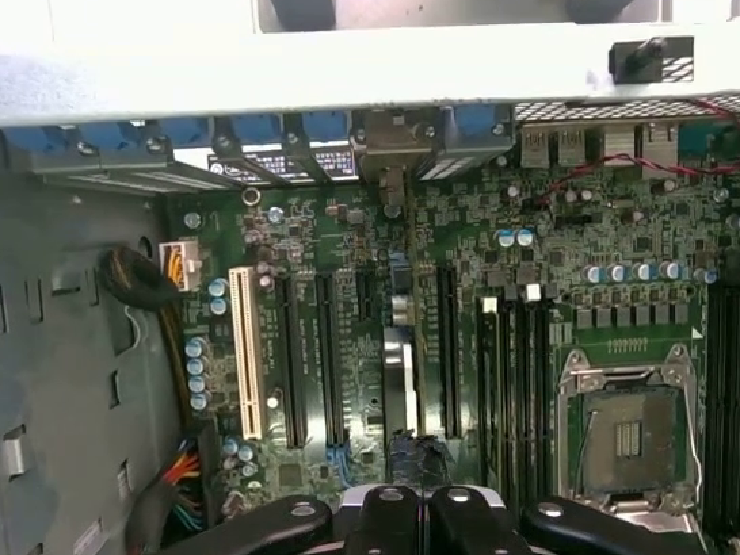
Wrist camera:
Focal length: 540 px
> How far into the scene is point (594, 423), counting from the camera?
Approx. 0.278 m
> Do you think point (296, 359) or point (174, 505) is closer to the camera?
Point (174, 505)
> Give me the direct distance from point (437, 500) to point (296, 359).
Approx. 0.177 m
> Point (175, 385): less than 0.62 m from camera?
Yes
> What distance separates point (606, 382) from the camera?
Approx. 0.276 m
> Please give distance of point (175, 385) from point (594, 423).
Approx. 0.222 m
